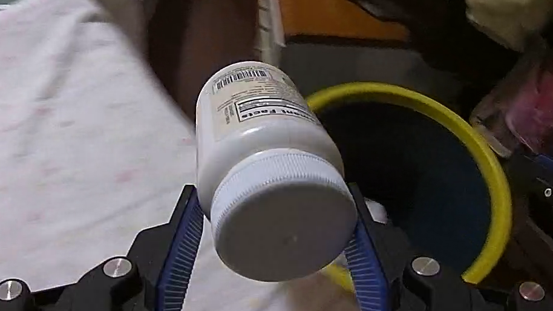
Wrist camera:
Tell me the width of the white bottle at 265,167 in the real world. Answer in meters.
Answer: 0.044 meters
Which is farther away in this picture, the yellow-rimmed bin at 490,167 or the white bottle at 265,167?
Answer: the yellow-rimmed bin
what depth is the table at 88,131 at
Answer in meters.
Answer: 0.256 meters
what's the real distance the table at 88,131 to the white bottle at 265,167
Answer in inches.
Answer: 8.2 inches
